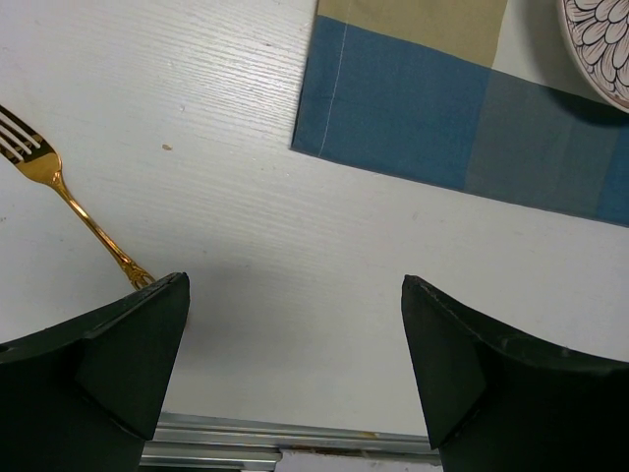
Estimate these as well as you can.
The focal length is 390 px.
please estimate depth for the point at (x=252, y=93)
Answer:
approximately 27.6 cm
Along the viewing direction, how far away is the point at (x=397, y=96)?
Answer:
approximately 29.5 cm
the point at (x=456, y=351) vs the point at (x=46, y=262), which is further away
Answer:
the point at (x=46, y=262)
Length of the straight line joining the point at (x=227, y=328) and the point at (x=397, y=96)?
Answer:
approximately 22.5 cm
Depth reading at the point at (x=227, y=328)?
Answer:
approximately 30.9 cm
Please compute the straight-line distance between the point at (x=252, y=93) and the point at (x=46, y=262).
Answer:
approximately 19.0 cm
Measure the straight-line distance from the point at (x=318, y=411) to the point at (x=456, y=351).
Answer:
approximately 28.0 cm
